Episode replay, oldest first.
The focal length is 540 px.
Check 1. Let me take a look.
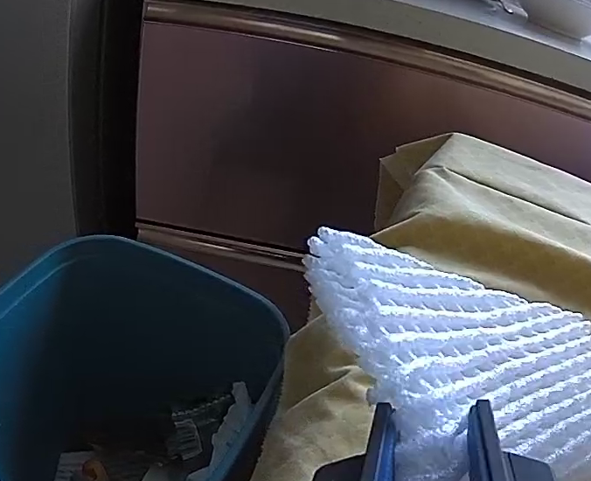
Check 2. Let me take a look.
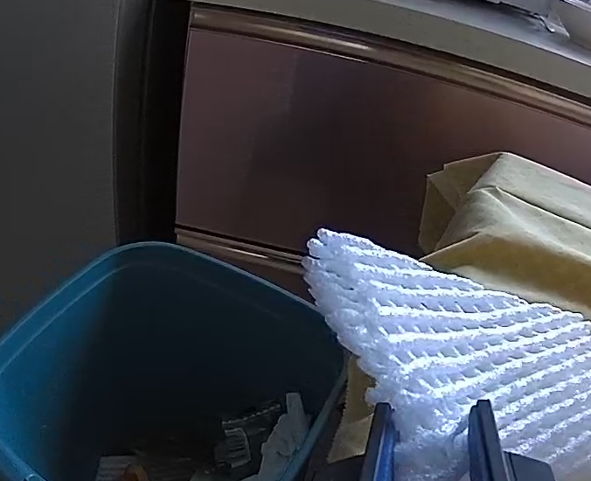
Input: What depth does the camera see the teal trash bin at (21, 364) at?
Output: 292 mm.
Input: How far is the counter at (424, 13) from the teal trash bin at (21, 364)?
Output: 516 mm.
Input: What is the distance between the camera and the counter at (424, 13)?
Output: 556 mm.
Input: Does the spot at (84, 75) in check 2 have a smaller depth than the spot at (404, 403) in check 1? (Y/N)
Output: N.
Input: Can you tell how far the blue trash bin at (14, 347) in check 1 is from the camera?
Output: 320 mm.
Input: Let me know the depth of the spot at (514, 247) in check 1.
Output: 306 mm.
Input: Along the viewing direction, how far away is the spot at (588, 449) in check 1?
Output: 125 mm.
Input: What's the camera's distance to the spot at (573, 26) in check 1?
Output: 659 mm.
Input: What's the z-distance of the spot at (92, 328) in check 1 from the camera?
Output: 374 mm.
